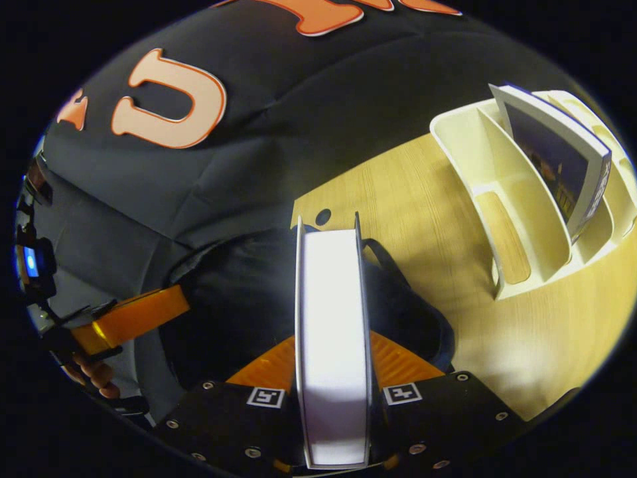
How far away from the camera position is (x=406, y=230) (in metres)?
0.401

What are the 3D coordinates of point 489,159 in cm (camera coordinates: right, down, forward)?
(29.3, -16.8, 26.9)

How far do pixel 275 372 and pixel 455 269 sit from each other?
13.12 inches

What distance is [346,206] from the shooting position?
0.535 meters

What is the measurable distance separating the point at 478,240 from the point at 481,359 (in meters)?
0.221

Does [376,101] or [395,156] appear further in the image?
[395,156]

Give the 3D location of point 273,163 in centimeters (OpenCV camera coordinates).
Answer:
(-11.6, -22.3, 52.9)

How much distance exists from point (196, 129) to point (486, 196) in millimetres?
600

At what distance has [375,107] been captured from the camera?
1.232 feet

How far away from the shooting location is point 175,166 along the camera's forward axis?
1.486ft

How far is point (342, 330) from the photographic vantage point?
3.93 inches

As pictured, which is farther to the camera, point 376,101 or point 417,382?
point 376,101

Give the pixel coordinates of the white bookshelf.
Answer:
(496, 172)

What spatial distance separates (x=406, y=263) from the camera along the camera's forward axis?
0.377m

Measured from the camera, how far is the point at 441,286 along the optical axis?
12.45 inches

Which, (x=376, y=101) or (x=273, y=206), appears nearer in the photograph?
(x=376, y=101)

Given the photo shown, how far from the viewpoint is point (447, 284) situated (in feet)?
1.013

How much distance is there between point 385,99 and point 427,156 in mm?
174
